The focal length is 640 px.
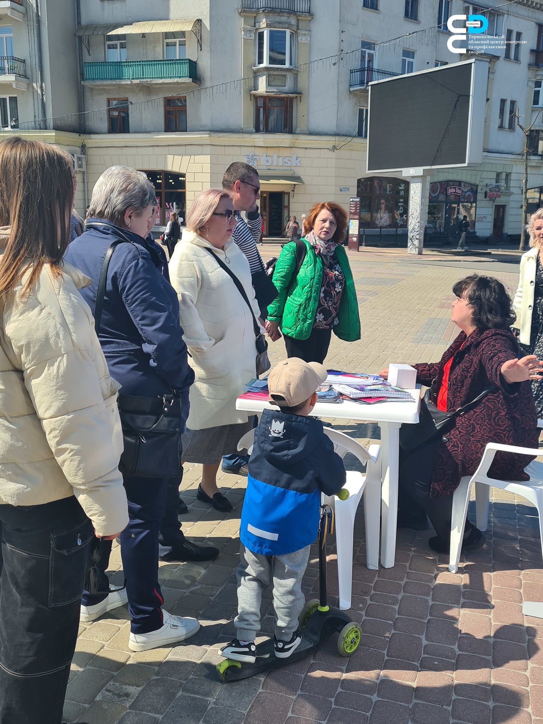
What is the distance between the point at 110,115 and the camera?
31.1 meters

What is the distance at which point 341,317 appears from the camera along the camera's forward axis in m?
5.13

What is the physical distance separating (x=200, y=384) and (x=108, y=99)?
3102cm

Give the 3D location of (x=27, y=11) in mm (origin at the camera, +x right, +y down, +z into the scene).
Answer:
(-11084, -15877, 29000)

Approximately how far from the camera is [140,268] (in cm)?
242

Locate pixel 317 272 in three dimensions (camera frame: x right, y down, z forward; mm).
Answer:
(349, -680, 4871)

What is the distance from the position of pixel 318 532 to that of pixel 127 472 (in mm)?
849

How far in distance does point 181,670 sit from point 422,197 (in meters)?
25.4

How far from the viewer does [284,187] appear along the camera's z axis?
3081 centimetres

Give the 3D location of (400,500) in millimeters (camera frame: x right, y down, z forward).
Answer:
(787, 843, 3895)

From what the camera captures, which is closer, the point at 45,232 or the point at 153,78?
the point at 45,232

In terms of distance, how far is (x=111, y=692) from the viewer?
8.23ft

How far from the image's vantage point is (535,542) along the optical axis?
3.85 meters

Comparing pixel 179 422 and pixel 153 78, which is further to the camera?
pixel 153 78

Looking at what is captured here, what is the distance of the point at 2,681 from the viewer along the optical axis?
1.88 m

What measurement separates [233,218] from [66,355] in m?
2.16

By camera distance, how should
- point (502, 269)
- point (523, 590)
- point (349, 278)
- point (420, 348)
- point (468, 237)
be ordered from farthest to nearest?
point (468, 237) > point (502, 269) > point (420, 348) > point (349, 278) > point (523, 590)

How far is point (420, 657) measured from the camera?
108 inches

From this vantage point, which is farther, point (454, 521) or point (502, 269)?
point (502, 269)

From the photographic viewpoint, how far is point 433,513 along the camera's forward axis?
11.7 feet

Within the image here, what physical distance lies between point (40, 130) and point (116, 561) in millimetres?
30521

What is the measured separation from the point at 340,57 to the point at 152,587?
31.2 metres

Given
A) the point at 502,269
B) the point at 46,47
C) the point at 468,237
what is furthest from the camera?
the point at 468,237
